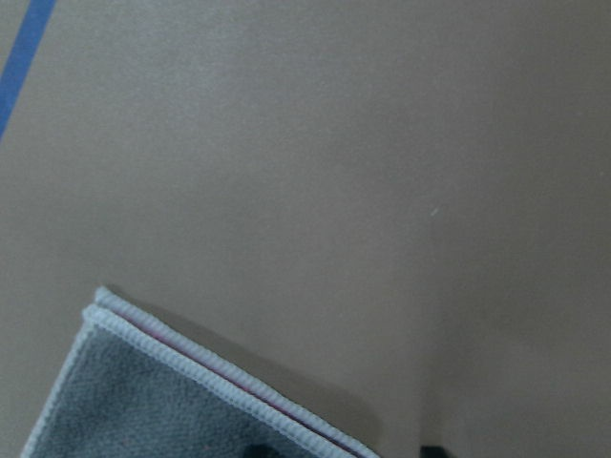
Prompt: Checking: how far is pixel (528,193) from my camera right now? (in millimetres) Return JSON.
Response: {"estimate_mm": 142}

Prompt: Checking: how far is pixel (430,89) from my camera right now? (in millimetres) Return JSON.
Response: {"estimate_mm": 147}

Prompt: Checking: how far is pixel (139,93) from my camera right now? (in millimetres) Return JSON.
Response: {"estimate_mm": 164}

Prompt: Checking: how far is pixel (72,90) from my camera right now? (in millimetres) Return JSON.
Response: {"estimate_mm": 169}

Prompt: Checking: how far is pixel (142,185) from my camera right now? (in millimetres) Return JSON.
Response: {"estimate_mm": 165}

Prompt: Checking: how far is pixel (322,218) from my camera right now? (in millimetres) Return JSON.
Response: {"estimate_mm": 154}

